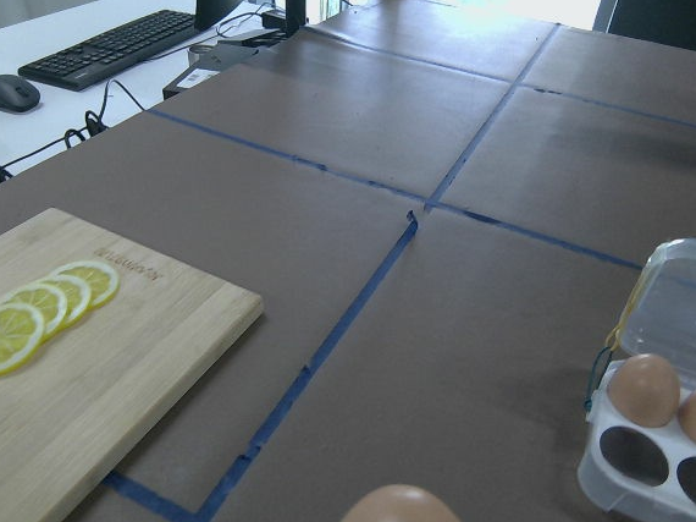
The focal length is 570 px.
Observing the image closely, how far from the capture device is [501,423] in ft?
1.311

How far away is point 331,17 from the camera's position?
112.5cm

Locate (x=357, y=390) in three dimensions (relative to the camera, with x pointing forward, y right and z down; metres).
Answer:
(0.415, 0.007, 0.094)

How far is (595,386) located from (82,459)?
0.358 meters

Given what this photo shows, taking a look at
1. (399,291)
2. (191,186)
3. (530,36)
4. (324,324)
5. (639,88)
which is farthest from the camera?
(530,36)

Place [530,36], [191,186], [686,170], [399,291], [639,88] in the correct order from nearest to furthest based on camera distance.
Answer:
1. [399,291]
2. [191,186]
3. [686,170]
4. [639,88]
5. [530,36]

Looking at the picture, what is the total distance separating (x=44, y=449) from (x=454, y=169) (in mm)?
508

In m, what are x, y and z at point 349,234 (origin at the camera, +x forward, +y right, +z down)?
(0.565, 0.002, -0.027)

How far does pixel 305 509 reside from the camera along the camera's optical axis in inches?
13.54

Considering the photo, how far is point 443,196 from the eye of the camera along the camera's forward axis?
63.1cm

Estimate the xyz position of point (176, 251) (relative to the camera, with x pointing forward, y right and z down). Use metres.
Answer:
(0.528, -0.158, -0.009)

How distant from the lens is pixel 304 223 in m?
0.576

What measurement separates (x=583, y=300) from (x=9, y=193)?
1.880ft

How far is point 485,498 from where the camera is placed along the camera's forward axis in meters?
0.355

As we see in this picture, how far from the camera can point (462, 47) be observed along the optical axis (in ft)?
3.388

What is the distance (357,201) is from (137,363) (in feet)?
0.974

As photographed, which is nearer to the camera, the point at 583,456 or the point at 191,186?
the point at 583,456

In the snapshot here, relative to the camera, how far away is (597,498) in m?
0.348

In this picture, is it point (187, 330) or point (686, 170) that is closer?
point (187, 330)

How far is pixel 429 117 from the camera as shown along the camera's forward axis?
2.590ft

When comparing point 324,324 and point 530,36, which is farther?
point 530,36

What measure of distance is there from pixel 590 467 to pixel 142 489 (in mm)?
274

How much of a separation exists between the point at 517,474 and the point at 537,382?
8.5 centimetres
